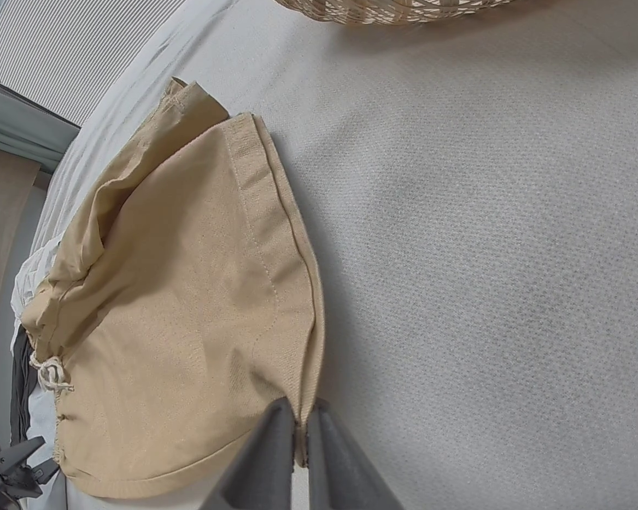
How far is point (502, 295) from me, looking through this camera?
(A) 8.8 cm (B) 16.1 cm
A
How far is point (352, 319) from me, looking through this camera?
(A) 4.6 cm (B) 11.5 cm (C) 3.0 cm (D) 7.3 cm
B
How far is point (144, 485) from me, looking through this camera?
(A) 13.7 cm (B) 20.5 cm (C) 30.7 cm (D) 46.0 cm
A
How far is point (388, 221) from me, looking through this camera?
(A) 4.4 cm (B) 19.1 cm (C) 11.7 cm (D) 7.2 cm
C
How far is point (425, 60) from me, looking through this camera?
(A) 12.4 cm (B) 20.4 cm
A
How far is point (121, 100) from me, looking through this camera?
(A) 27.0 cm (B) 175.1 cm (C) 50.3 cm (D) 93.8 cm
C
